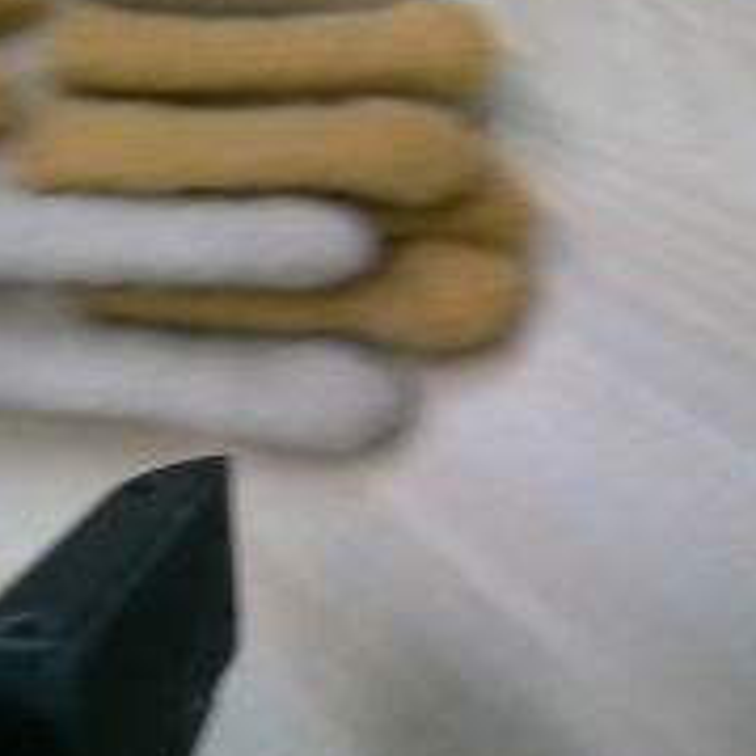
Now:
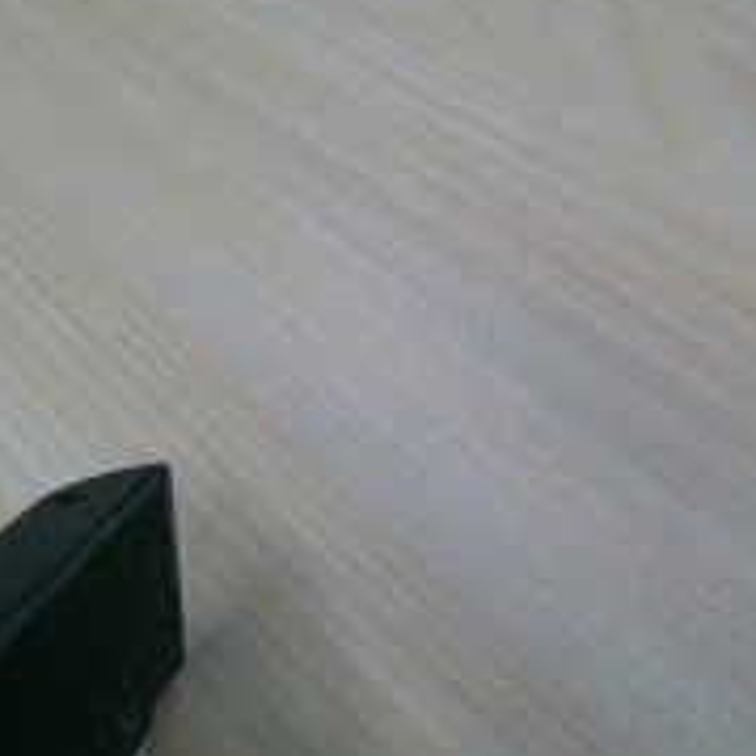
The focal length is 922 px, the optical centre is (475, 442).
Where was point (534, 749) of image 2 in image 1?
[619, 641]
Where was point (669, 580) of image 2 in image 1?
[723, 505]
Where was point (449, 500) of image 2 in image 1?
[541, 451]
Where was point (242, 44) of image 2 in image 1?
hidden
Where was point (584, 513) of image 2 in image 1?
[652, 455]
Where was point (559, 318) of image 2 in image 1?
[623, 296]
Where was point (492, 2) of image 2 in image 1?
[550, 23]
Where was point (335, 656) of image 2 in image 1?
[459, 578]
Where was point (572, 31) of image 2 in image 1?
[622, 43]
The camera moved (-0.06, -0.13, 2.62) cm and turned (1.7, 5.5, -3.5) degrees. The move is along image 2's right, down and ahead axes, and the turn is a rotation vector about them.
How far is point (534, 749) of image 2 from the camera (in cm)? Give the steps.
Same point in image 1: (619, 641)
Lens distortion: small
Without the rotation = (619, 641) rotated by (-1.7, -5.5, 3.5) degrees = (517, 673)
Shift in y = 673 - 749 = -76 px
Pixels from centre = 673 - 442 = 231 px
Depth = (focal length × move down - pixels from centre × move ahead) / shift = (922 × (-0.13) - 231 × 2.62) / (-76) = (-119.86 - 605.22) / (-76) = -725.08 / (-76) = 9.5 cm
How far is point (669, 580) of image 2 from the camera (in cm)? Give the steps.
Same point in image 1: (723, 505)
Lens distortion: small
Without the rotation = (723, 505) rotated by (-1.7, -5.5, 3.5) degrees = (626, 543)
Shift in x = 626 - 669 = -43 px
Pixels from centre = 626 - 475 = 151 px
Depth = (focal length × move right - pixels from centre × move ahead) / shift = (922 × (-0.06) - 151 × 2.62) / (-43) = (-55.32 - 395.62) / (-43) = -450.94 / (-43) = 10.5 cm
